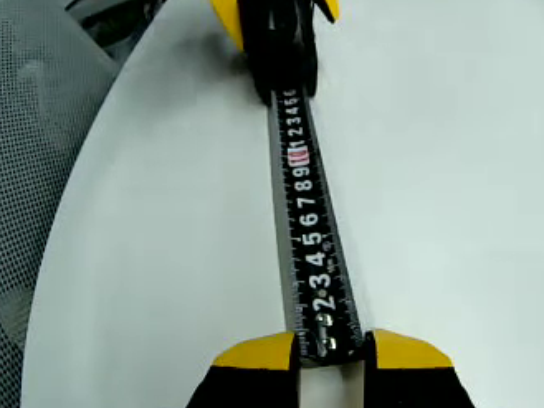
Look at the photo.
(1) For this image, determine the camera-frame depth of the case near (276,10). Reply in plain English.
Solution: The case near (276,10) appears at a camera distance of 7.8 inches.
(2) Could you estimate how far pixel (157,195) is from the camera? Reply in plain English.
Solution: Measured from the camera, pixel (157,195) is 7.6 inches away.
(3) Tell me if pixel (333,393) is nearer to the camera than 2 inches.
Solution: no
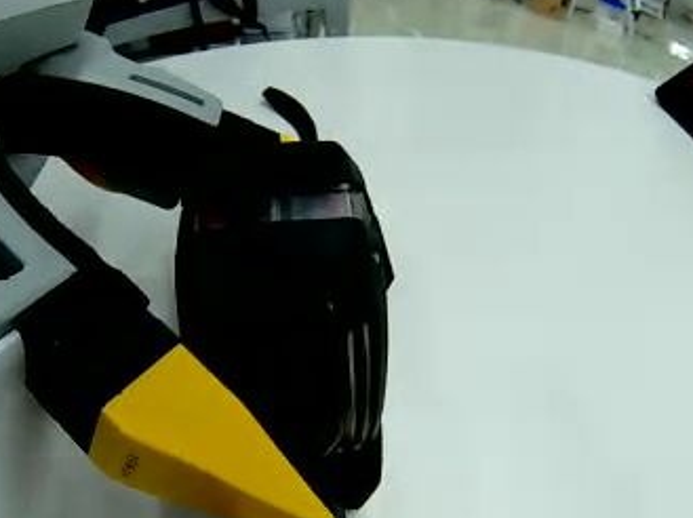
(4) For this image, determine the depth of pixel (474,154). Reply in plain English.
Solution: Pixel (474,154) appears at a camera distance of 10.2 inches.
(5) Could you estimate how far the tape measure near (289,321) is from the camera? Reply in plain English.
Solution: Measured from the camera, the tape measure near (289,321) is 3.4 inches away.
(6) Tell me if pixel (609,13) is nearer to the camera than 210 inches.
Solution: yes
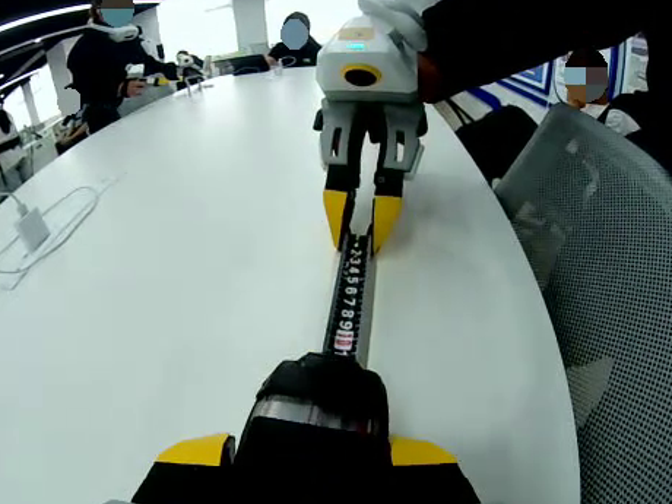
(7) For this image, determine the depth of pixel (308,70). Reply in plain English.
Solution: Pixel (308,70) appears at a camera distance of 58.7 inches.
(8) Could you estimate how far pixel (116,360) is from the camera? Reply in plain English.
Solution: Measured from the camera, pixel (116,360) is 6.8 inches away.
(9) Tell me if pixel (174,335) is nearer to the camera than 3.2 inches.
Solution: no
